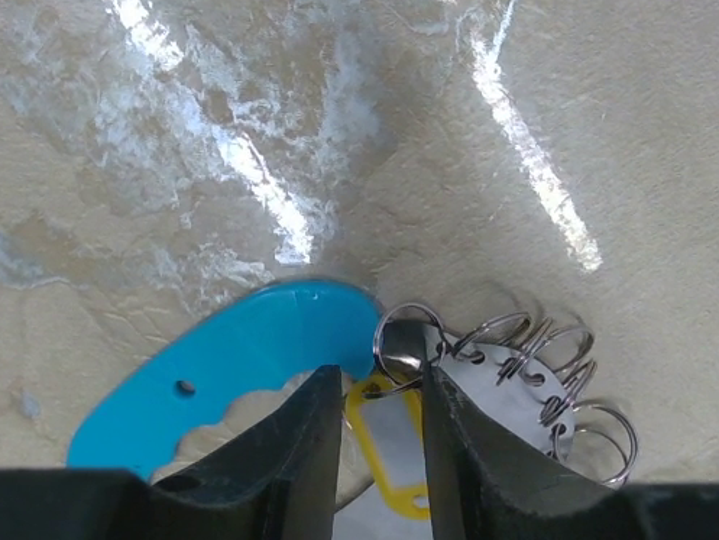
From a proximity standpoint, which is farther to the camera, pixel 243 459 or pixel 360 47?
pixel 360 47

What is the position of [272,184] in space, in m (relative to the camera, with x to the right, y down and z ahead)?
(-0.022, -0.021, 0.145)

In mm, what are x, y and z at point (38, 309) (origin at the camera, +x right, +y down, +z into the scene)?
(-90, 11, 162)

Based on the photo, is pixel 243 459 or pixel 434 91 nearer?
pixel 243 459

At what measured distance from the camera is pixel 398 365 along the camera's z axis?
0.509 feet

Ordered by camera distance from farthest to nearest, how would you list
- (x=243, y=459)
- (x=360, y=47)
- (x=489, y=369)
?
(x=489, y=369) > (x=360, y=47) > (x=243, y=459)

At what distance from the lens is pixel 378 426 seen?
165 millimetres

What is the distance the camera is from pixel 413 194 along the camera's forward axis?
14.3 cm

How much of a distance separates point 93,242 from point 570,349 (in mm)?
133

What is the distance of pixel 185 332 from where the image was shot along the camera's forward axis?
16.1cm

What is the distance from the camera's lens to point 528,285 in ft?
0.490

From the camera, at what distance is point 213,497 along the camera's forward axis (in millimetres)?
67

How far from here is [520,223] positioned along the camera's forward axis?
14.4 cm

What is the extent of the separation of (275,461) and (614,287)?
0.105m

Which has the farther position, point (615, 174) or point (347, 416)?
point (347, 416)

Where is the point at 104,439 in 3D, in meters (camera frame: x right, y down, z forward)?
(-0.078, 0.052, 0.173)

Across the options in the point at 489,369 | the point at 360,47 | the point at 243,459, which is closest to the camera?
the point at 243,459

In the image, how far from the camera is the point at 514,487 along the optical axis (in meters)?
0.071

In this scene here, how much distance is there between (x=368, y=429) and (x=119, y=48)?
0.118 metres

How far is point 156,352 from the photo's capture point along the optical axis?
164 millimetres

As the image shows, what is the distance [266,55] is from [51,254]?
0.259ft

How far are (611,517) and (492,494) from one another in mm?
36

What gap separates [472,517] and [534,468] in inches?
0.68
